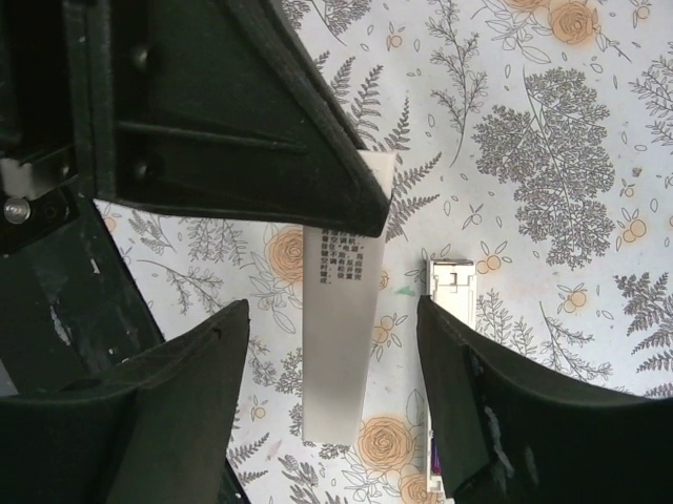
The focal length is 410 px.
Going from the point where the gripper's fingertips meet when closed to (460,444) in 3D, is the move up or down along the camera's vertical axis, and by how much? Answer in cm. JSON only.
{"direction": "down", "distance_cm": 2.6}

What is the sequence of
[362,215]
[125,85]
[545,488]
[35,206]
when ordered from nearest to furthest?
[545,488] < [125,85] < [362,215] < [35,206]

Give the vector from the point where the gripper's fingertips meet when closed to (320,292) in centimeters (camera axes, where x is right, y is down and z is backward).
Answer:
(-0.5, -0.6, -0.5)

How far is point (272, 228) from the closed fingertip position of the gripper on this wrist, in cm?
15.0

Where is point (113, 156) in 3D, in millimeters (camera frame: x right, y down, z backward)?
(-56, -25, -103)

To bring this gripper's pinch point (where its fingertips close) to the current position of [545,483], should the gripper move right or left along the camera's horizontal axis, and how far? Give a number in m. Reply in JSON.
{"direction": "right", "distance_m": 0.033}

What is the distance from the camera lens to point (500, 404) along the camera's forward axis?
7.4 centimetres

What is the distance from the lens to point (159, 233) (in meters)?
0.295

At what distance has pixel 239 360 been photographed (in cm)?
13.4

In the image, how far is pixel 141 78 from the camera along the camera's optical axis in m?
0.104

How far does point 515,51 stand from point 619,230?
13.7cm

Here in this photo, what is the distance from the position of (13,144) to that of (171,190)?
0.038 meters

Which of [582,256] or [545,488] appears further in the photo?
[582,256]

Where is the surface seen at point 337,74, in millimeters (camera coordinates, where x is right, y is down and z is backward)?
(0, -124, -280)

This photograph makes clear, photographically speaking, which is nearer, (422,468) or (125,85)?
(125,85)

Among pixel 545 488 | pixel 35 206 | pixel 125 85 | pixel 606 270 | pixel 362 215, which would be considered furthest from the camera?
pixel 35 206

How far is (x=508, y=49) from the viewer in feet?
0.888

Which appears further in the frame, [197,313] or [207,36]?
[197,313]

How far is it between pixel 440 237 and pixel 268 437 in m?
0.186

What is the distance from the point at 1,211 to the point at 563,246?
393 millimetres

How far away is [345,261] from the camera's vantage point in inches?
5.72

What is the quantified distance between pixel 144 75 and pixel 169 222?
203mm

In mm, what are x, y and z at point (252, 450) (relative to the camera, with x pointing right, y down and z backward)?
(-60, 140, -296)

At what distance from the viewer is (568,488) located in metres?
0.058

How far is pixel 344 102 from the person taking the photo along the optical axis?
281 millimetres

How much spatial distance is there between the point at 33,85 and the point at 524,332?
11.15 inches

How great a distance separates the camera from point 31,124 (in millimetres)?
95
